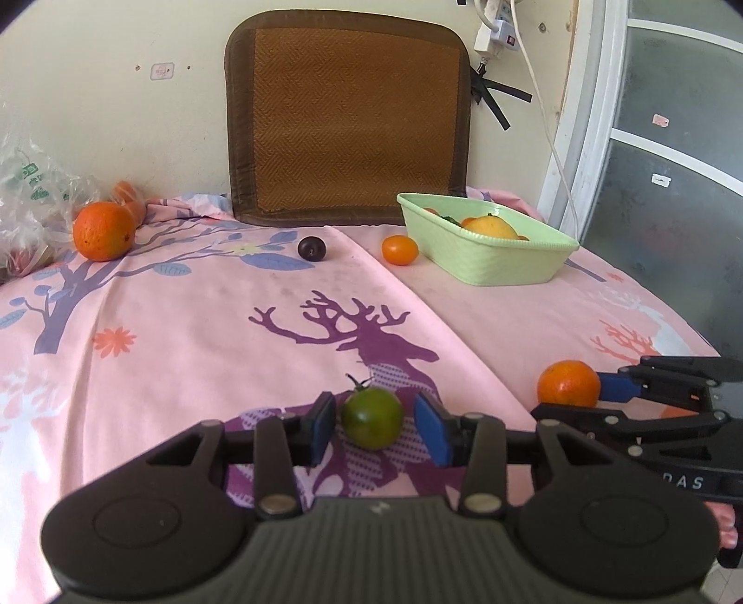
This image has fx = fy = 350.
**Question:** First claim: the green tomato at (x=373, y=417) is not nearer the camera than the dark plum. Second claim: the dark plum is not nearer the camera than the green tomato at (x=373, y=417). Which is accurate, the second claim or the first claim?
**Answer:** the second claim

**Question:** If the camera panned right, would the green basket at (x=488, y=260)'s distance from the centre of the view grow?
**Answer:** no

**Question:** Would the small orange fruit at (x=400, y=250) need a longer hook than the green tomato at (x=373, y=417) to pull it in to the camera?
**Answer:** yes

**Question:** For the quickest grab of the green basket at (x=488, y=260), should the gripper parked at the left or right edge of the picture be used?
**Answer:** right

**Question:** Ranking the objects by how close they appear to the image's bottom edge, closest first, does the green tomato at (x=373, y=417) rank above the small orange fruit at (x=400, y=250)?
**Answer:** yes

